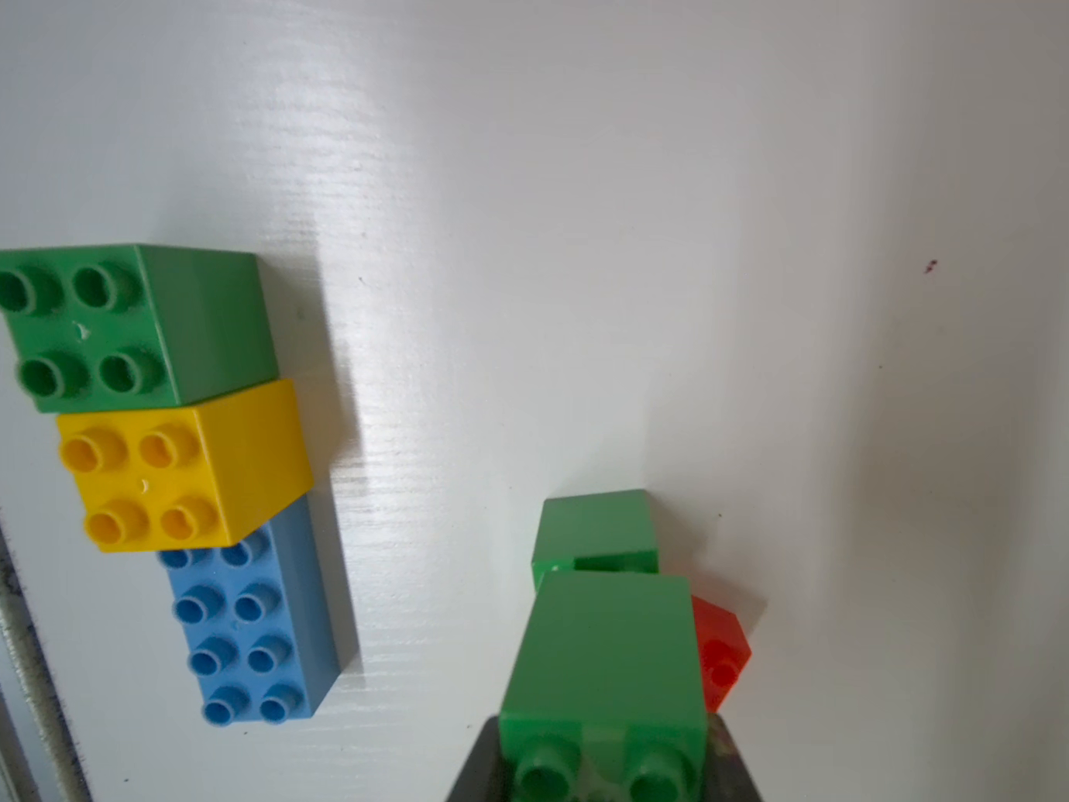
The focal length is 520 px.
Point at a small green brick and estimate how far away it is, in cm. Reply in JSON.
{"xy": [596, 531], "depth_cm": 14.2}
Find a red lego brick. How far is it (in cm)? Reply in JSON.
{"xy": [724, 650], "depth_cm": 15.8}
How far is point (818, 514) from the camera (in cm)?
16.9
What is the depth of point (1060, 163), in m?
0.14
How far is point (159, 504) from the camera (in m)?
0.12
